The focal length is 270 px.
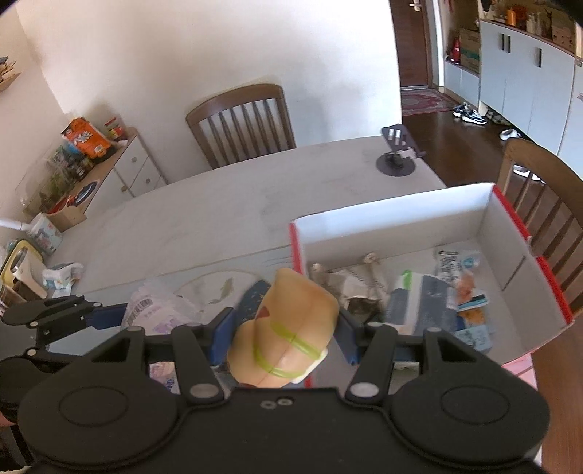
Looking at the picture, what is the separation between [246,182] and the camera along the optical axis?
0.57 metres

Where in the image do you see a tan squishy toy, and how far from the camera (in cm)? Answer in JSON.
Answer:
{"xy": [287, 328], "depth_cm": 11.5}

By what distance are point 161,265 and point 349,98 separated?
109.0cm

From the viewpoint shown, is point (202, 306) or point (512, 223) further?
point (202, 306)

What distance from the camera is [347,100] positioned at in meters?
1.10

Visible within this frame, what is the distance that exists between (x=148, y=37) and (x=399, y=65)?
2484 millimetres

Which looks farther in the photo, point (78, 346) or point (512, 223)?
point (78, 346)

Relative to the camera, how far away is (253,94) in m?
1.01

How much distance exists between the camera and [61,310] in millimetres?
160

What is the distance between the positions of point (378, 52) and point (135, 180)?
4.025 feet

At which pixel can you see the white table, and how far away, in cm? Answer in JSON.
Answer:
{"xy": [226, 204], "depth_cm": 54.2}

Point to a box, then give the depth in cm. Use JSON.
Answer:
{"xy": [488, 215], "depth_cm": 29.5}

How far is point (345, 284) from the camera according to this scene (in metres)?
0.31

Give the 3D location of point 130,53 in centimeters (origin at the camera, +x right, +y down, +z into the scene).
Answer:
(-67.1, -84.5, 79.4)

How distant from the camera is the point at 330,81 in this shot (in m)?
1.03

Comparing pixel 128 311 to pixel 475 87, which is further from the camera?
pixel 475 87

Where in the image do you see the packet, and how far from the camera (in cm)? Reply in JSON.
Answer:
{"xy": [157, 313], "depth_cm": 16.8}

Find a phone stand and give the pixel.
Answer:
(396, 160)

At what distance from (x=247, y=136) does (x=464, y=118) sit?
1931 millimetres

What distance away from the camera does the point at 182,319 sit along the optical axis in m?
0.17

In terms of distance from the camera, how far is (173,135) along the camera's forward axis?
3.814ft

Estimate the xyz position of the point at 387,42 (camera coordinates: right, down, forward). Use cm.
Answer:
(44.3, -90.2, 86.6)
